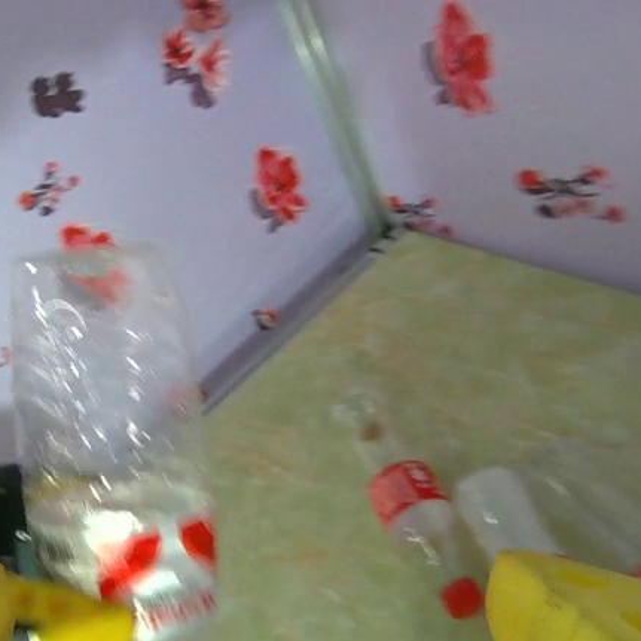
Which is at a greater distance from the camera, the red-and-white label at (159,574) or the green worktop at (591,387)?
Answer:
I'd go with the green worktop.
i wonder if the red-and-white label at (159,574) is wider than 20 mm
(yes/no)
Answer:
yes
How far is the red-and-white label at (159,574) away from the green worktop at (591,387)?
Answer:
My estimate is 48.8 cm.
